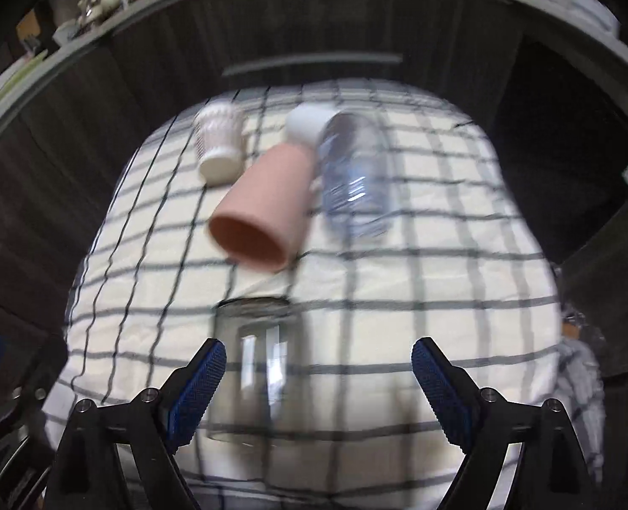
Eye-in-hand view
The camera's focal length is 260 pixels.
### what depth is the spot at pixel column 135, row 113 at
Measure in mm. Leave out the unit.
728

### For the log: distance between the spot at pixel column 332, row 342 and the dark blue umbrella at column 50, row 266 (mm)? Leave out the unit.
no dark blue umbrella visible

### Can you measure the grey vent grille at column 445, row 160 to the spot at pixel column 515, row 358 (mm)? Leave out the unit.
grey vent grille not visible

### Pick the farther one: the checked cloth at column 399, row 276 or the spot at pixel column 332, row 69.
spot at pixel column 332, row 69

